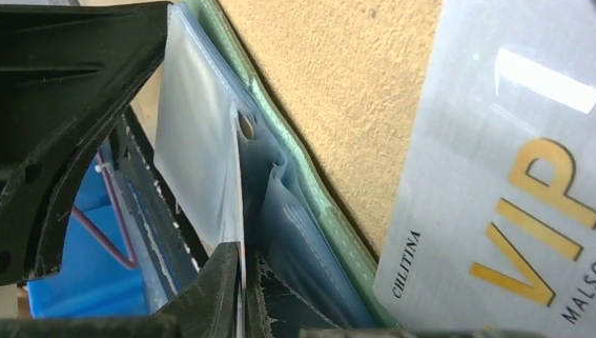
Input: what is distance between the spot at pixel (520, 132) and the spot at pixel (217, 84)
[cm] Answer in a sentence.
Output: The segment joining the spot at pixel (520, 132) and the spot at pixel (217, 84) has a length of 10 cm.
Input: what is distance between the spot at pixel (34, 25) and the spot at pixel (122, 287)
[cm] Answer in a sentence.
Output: The segment joining the spot at pixel (34, 25) and the spot at pixel (122, 287) has a length of 38 cm.
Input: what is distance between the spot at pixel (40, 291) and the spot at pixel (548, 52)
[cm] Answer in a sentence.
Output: The segment joining the spot at pixel (40, 291) and the spot at pixel (548, 52) has a length of 52 cm.
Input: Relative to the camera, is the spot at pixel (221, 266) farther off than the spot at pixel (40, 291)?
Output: nope
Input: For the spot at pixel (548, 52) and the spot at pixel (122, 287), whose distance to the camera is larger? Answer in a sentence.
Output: Depth comparison of the spot at pixel (548, 52) and the spot at pixel (122, 287): the farther is the spot at pixel (122, 287).
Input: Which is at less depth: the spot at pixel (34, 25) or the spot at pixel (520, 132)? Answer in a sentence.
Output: Between the spot at pixel (34, 25) and the spot at pixel (520, 132), the lens is nearest to the spot at pixel (520, 132).
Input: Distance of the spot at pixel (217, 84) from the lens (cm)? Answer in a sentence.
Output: The spot at pixel (217, 84) appears at a camera distance of 14 cm.
